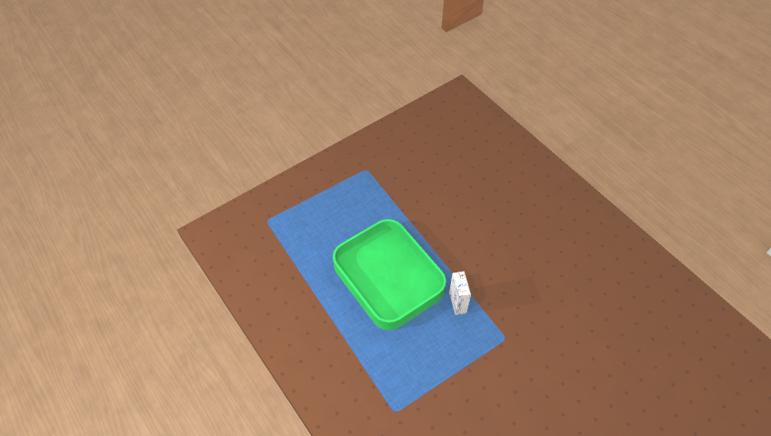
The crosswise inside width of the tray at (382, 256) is 0.144 meters.
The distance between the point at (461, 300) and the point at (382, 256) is 0.192 meters.
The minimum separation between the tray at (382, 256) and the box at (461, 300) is 0.009 meters.
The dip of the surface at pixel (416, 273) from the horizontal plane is 0 deg.
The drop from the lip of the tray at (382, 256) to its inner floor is 0.029 meters.
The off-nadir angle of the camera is 34 deg.
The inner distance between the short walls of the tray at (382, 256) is 0.183 meters.
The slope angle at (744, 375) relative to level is 0 deg.
